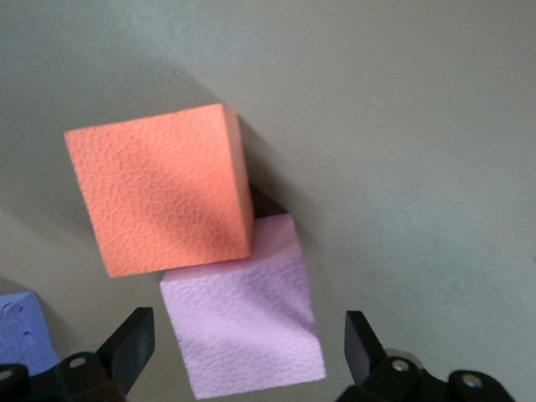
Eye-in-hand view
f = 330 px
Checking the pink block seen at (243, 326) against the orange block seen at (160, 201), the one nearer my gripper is the pink block.
